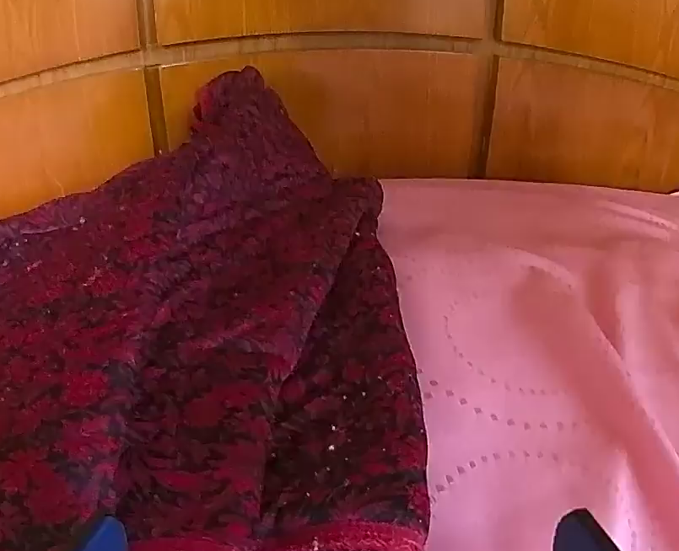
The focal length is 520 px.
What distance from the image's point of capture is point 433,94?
613 mm

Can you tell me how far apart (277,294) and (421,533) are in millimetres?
151

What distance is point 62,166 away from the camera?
60.8 cm

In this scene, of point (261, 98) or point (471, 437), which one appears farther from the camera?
point (261, 98)

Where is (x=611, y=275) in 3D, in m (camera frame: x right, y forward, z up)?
(0.211, 0.369, 0.007)

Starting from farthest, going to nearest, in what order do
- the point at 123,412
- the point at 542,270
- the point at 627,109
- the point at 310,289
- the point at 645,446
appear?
the point at 627,109, the point at 542,270, the point at 310,289, the point at 645,446, the point at 123,412

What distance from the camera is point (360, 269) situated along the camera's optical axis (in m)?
0.32

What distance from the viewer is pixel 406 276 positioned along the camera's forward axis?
1.163ft

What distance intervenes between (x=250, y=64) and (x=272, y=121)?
0.478 feet

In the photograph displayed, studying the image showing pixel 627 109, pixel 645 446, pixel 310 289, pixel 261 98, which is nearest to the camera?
pixel 645 446

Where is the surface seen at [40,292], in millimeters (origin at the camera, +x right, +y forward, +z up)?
(-162, 251, -3)

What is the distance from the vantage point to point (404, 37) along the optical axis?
0.57 metres

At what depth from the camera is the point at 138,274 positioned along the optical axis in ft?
0.76

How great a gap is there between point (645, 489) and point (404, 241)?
10.02 inches

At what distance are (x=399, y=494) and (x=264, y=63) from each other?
0.52 m

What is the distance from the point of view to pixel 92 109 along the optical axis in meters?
0.58

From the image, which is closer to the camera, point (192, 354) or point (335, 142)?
point (192, 354)

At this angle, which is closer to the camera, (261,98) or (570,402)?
(570,402)

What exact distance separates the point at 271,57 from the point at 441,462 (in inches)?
19.49

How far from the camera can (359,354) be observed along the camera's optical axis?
10.03 inches

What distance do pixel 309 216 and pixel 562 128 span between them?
453 millimetres

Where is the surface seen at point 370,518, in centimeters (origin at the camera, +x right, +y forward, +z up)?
(1.1, 16.5, -8.3)

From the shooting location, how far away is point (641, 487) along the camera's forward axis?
0.679 feet
